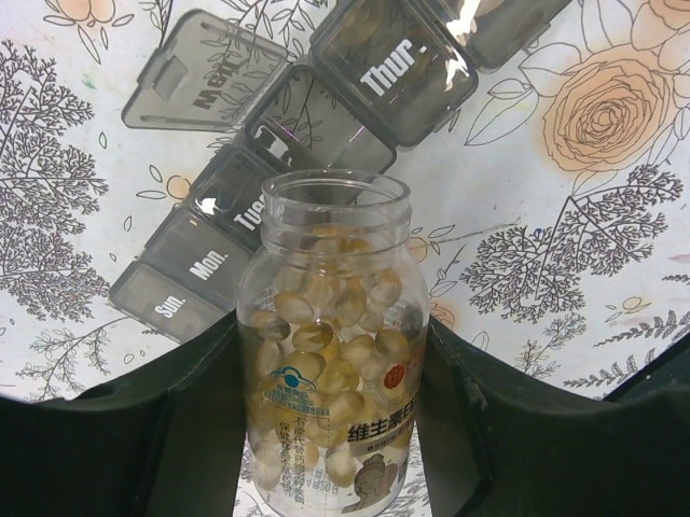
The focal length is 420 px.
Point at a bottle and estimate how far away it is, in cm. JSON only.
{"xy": [334, 301], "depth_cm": 9.6}
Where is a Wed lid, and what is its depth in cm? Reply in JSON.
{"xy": [211, 69], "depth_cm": 12.8}
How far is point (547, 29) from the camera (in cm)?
12.1
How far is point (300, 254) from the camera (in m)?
0.10
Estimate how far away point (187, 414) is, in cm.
7.8
